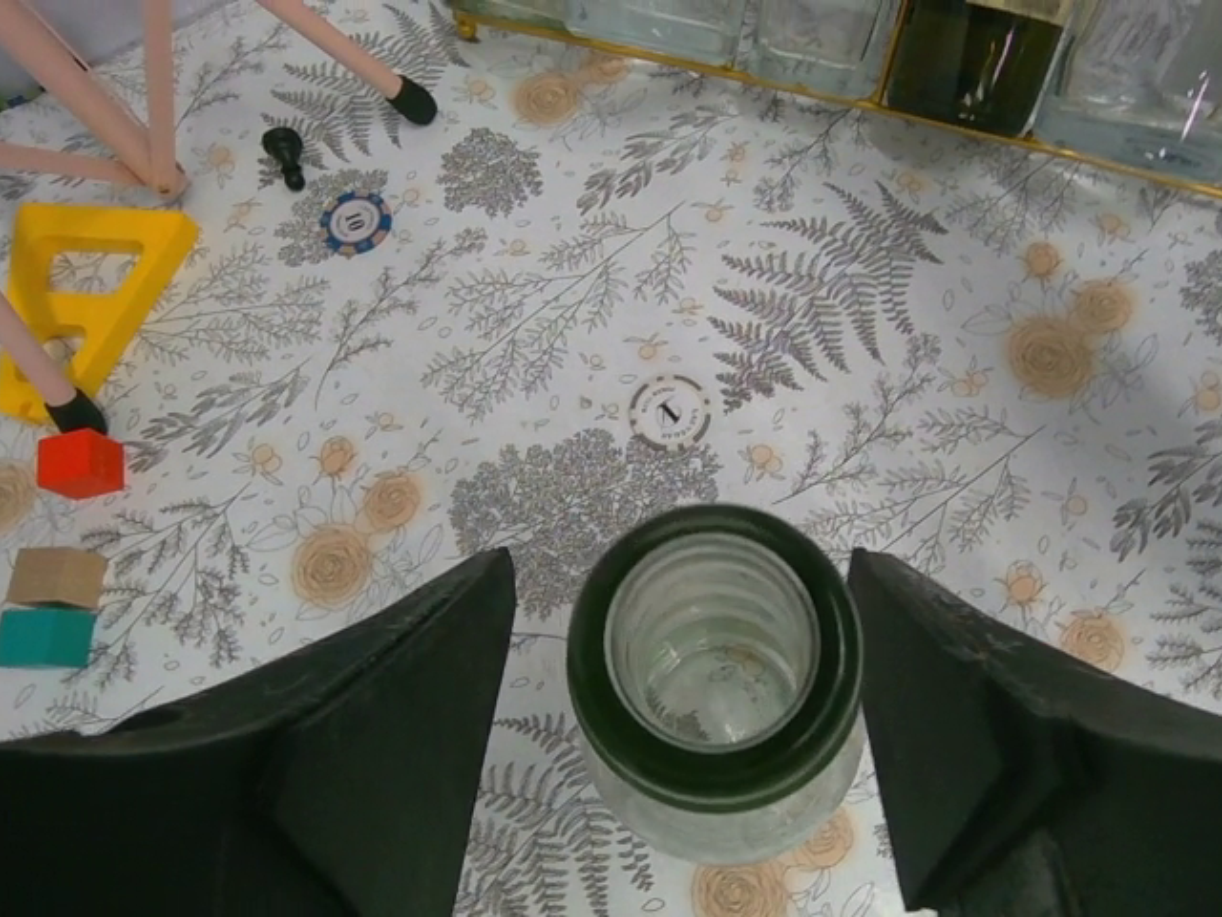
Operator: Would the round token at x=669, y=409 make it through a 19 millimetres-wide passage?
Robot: nope
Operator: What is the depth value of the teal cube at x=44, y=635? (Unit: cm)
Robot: 36.1
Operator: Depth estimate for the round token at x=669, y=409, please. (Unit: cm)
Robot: 40.5
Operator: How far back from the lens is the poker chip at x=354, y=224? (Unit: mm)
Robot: 450
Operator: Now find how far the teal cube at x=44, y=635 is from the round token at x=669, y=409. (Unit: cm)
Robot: 29.8
